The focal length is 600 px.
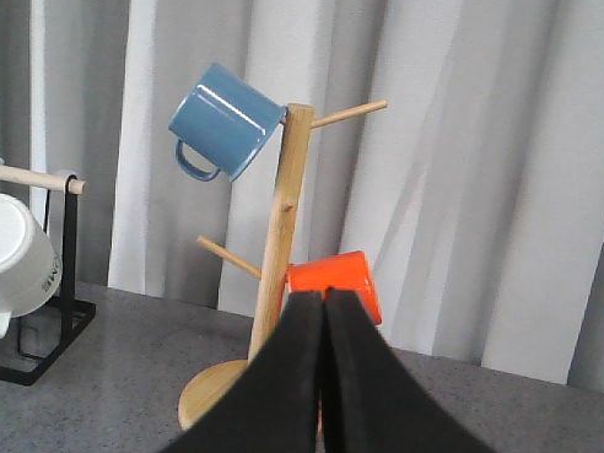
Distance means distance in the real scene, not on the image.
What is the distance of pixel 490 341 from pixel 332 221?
0.733ft

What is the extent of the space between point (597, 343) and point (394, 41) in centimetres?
40.2

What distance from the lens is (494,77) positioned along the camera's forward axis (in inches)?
23.18

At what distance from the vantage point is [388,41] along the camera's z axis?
23.29 inches

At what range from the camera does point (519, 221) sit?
631 mm

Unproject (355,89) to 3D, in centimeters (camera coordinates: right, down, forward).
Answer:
(5.7, -14.6, 63.2)

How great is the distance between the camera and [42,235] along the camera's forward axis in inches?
21.02

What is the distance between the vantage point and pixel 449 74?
583 millimetres

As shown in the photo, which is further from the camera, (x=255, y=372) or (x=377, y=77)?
(x=377, y=77)

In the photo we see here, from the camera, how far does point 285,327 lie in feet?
0.317

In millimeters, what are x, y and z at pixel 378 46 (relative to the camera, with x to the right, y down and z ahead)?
(78, -182, 600)

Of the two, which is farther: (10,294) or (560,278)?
(560,278)

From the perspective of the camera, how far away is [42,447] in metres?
0.501

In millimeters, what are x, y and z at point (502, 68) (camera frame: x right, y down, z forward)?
(199, -157, 589)

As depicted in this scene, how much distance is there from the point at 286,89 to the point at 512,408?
0.404m

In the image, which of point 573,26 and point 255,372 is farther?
point 573,26

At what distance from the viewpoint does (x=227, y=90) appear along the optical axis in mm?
446

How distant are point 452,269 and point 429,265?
1.01 inches

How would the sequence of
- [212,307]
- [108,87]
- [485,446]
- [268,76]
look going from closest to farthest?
[485,446]
[268,76]
[108,87]
[212,307]

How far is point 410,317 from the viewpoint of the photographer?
69.6 centimetres

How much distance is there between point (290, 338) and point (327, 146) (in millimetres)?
575

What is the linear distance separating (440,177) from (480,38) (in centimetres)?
14.4

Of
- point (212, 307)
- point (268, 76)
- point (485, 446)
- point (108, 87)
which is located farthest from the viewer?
point (212, 307)
